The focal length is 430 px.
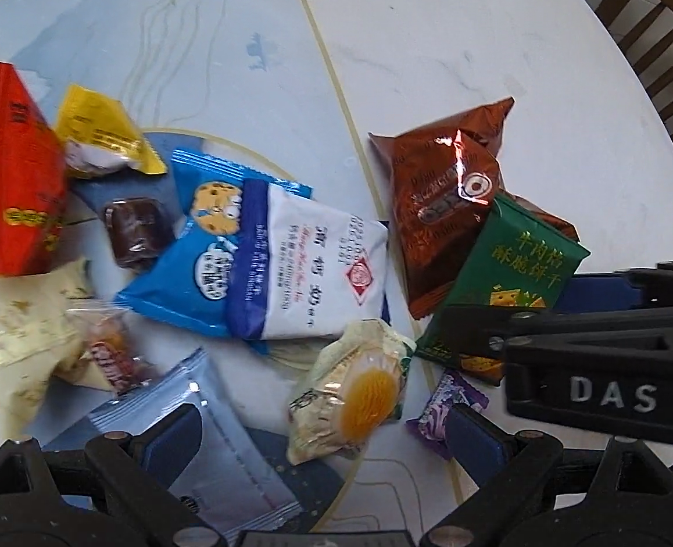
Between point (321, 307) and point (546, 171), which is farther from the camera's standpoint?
point (546, 171)

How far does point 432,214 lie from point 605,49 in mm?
324

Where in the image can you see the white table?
(475,35)

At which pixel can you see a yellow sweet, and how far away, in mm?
[358, 390], 166 mm

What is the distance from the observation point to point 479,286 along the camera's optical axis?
0.582 feet

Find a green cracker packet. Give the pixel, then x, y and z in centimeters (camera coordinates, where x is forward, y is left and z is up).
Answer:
[521,267], at (17.2, -7.8, 0.4)

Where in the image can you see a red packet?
(12, 180)

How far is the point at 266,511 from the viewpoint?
0.566ft

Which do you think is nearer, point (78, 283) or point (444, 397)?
point (78, 283)

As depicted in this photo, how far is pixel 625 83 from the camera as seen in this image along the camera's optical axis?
1.024ft

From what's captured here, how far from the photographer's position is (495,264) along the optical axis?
0.173 m

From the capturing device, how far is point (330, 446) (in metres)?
0.169

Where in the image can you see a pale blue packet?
[212, 442]

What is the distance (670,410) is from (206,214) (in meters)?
0.171

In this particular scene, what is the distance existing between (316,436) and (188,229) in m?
0.098

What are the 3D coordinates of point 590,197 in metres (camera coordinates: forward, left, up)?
(0.260, -0.174, 0.055)

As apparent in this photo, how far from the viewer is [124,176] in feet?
0.697

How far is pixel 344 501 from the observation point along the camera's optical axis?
0.604ft

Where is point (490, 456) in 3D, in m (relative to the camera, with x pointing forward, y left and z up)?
(0.103, -0.041, -0.047)

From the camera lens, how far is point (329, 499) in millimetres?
183

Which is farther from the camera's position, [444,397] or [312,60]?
[312,60]

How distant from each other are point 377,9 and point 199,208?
8.66 inches

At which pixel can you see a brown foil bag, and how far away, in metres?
(445, 191), 0.182 metres
